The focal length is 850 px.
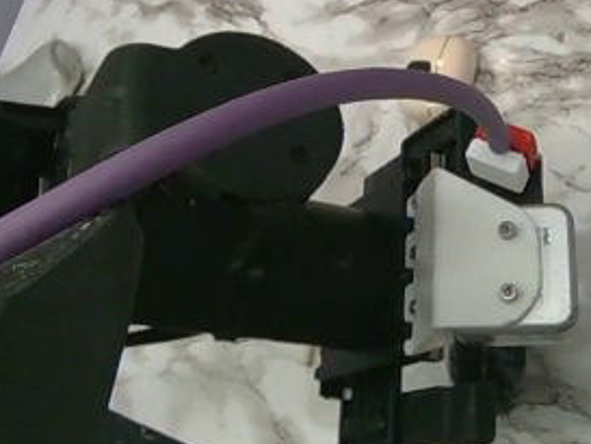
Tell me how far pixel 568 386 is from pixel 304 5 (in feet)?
1.088

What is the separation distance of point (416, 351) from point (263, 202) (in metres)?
0.095

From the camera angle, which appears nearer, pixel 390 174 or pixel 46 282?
pixel 46 282

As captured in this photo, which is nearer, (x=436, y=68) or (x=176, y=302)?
(x=176, y=302)

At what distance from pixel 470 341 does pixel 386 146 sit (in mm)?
231

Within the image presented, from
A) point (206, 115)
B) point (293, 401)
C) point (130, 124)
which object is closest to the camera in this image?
point (206, 115)

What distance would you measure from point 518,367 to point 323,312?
0.431 ft

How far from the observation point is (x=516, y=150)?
26.4 cm

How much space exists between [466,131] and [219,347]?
28.2 centimetres

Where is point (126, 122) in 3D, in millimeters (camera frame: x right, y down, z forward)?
(-44, -27, 233)

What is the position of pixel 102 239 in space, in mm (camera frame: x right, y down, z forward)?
(-29, 2, 138)

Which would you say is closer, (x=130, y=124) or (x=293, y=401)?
(x=130, y=124)

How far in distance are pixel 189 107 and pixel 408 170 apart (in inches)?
4.82

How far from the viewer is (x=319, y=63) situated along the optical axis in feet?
1.885

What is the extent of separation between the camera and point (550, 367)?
16.12 inches

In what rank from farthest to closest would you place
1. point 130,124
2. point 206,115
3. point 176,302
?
point 176,302
point 130,124
point 206,115

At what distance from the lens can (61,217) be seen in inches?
6.47

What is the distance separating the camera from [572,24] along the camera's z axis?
1.477ft

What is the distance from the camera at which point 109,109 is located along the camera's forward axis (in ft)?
0.780

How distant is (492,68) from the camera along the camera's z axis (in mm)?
478

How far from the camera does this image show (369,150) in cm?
52.4

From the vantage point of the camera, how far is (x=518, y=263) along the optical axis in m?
0.261

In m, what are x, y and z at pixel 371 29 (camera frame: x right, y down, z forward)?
(0.050, -0.127, 0.552)
